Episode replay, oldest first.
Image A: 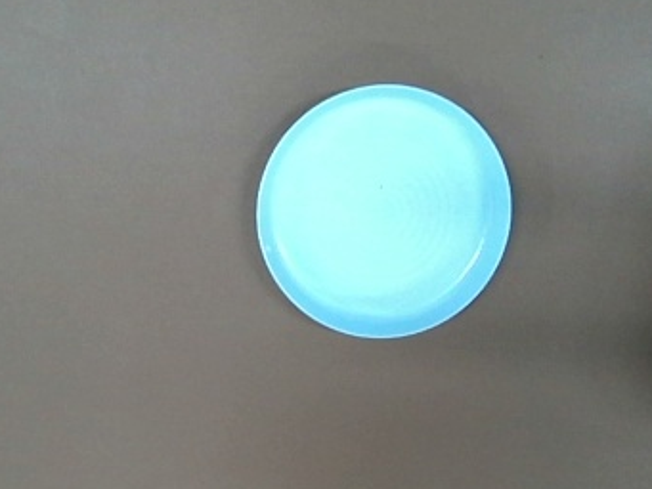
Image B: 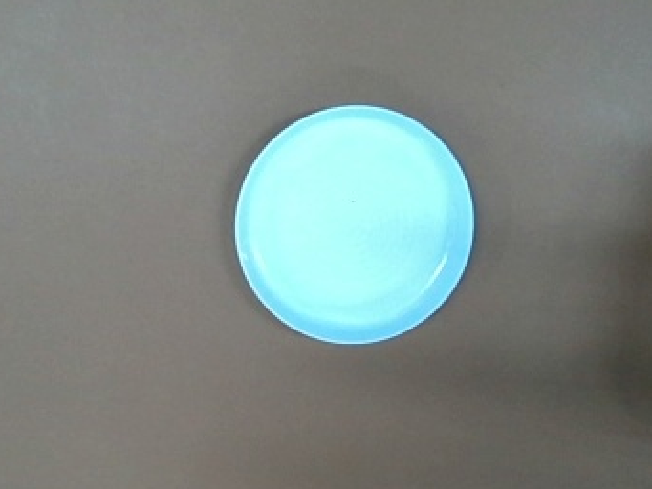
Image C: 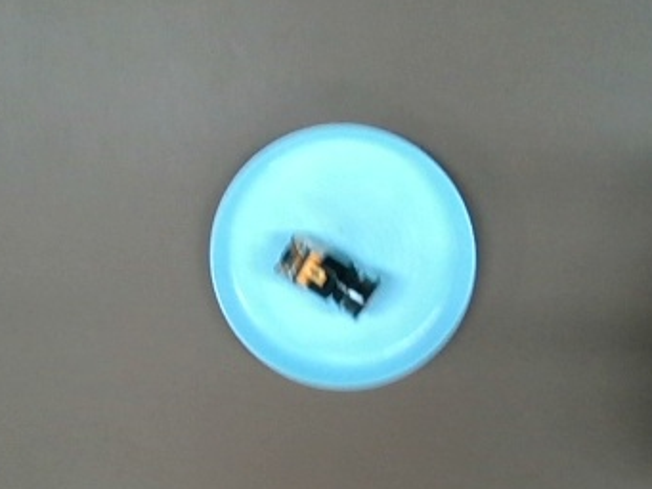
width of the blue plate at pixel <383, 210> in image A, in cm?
18.6
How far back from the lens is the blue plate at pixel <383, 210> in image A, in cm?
55.3
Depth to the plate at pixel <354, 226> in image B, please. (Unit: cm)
58.8
